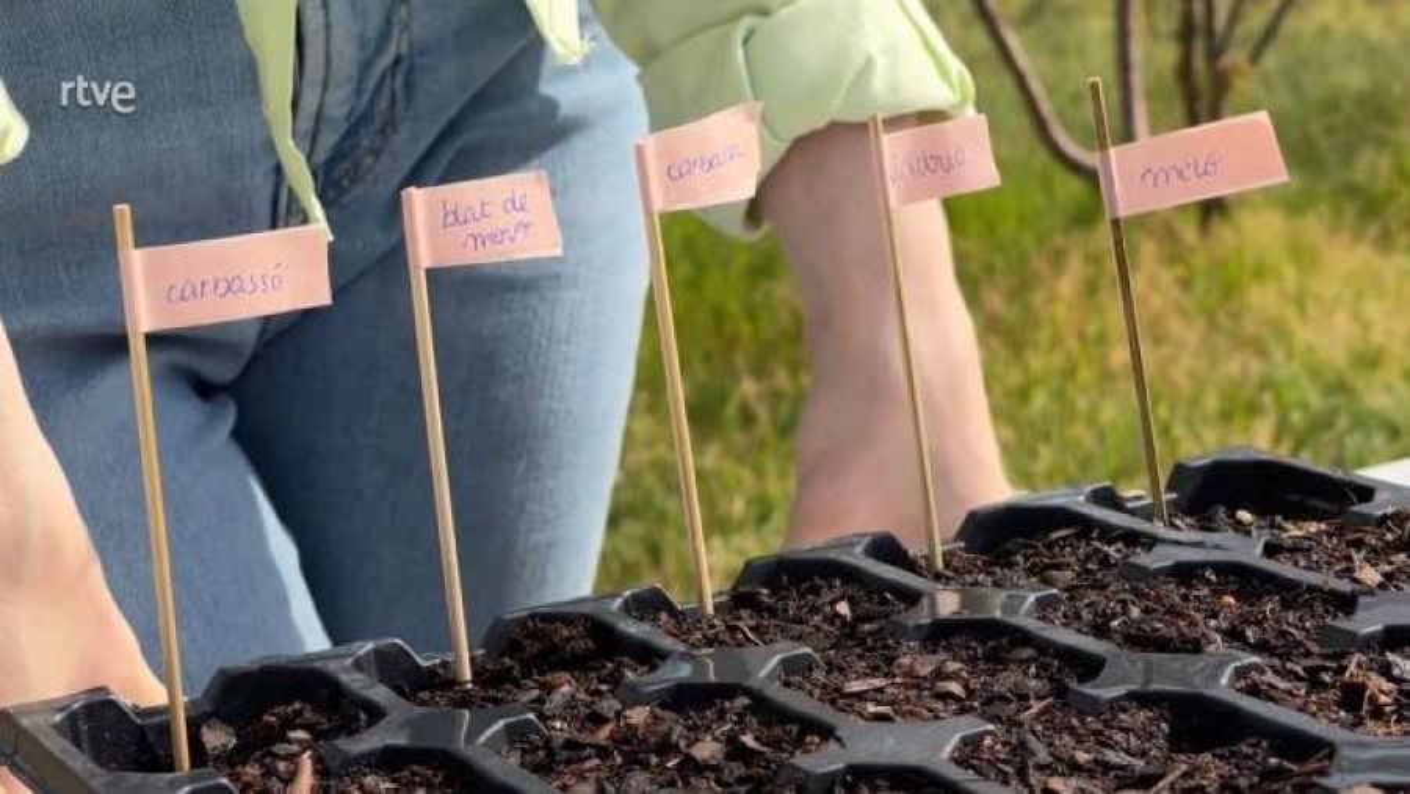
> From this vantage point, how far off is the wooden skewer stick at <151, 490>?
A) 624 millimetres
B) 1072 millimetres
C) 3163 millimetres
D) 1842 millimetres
B
